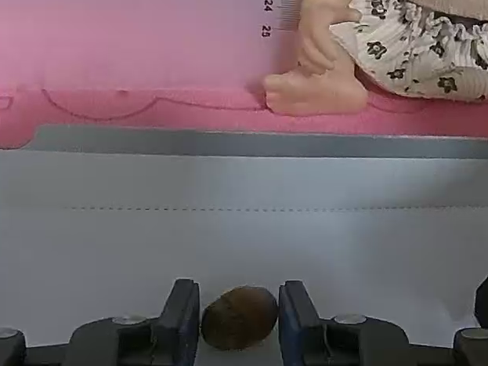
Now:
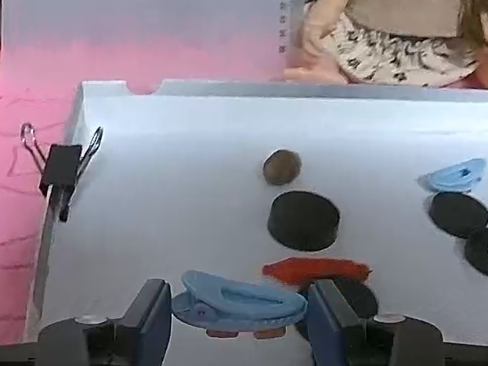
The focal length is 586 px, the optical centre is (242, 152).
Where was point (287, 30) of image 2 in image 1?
[277, 2]
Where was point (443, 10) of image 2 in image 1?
out of view
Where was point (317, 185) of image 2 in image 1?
hidden
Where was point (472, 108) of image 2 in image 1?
out of view
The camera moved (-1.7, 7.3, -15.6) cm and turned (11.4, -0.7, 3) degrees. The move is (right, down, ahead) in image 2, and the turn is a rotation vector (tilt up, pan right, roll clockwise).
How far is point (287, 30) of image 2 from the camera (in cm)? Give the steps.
Match in image 1: (277, 2)
Lens distortion: small
Corrected for the turn = (277, 2) rotated by (-11.4, 0.7, -3) degrees = (278, 120)
Disparity in y = 120 - 30 = 90 px
Pixels from centre = 120 - 152 = -32 px
Depth = (focal length × move down - pixels from centre × move ahead) / disparity = (586 × 7.3 - (-32) × (-15.6)) / 90 = (4277.8 - 499.2) / 90 = 3778.6 / 90 = 42.0 cm
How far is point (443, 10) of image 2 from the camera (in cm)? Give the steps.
Match in image 1: out of view, so can't triangulate
Depth ≈ 43.3 cm
